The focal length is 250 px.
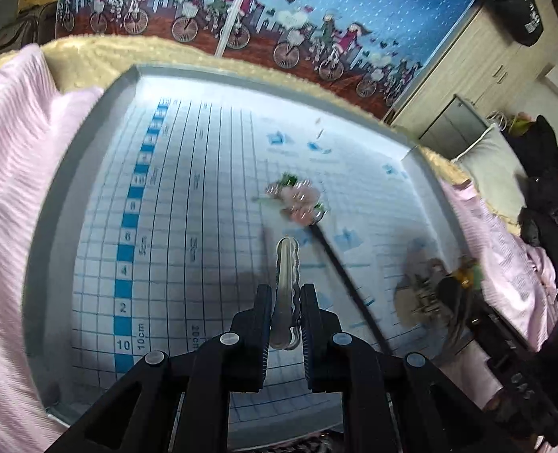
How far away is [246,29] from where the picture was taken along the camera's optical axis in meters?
0.603

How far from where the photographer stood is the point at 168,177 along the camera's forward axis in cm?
14.7

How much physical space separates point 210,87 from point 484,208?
1.851 ft

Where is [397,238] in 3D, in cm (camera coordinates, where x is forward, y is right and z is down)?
(21.2, 11.2, 1.2)

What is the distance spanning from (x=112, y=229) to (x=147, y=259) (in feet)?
0.092

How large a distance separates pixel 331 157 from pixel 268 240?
0.123 meters

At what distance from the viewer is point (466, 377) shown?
6.13 inches

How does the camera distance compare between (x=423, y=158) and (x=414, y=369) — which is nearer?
(x=414, y=369)

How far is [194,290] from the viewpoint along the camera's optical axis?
0.122 m

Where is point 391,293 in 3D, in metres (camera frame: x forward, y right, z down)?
(0.176, 0.090, 0.053)

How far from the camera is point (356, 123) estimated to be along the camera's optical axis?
0.836 feet

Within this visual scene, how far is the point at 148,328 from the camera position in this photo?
103 millimetres

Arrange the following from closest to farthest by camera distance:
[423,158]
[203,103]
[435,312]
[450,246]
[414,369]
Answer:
1. [414,369]
2. [435,312]
3. [203,103]
4. [450,246]
5. [423,158]

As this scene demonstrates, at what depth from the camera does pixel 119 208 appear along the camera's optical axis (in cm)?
12.3

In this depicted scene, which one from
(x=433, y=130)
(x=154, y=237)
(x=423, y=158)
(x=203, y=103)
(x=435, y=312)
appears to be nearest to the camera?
(x=154, y=237)

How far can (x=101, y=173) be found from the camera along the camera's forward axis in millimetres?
126

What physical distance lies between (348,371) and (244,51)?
903 millimetres

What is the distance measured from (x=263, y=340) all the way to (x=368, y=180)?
205 millimetres

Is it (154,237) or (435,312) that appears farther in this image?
(435,312)

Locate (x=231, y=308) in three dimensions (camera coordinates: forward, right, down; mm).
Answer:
(126, -26, 45)

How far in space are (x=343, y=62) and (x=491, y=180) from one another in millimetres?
664

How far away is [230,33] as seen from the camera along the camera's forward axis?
613 mm

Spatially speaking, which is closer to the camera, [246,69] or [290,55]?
[246,69]
